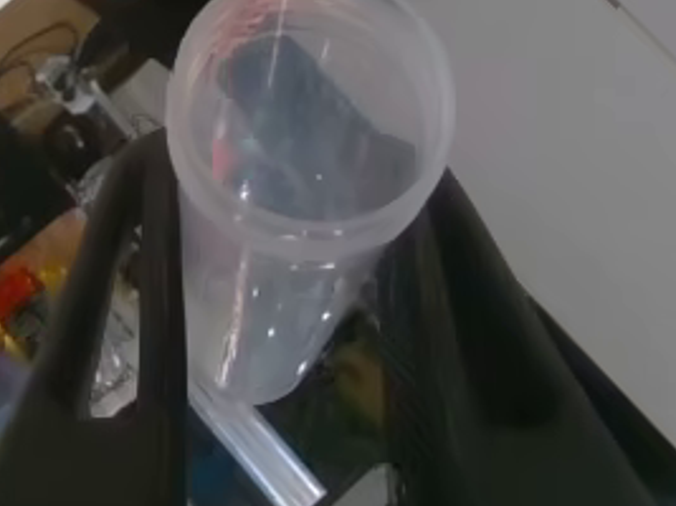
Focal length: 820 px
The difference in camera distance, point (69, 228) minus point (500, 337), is 75 cm.
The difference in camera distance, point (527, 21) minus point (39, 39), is -171 cm.
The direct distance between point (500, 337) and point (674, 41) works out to 36 cm.
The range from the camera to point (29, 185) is 90 cm.
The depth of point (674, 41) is 41 cm.
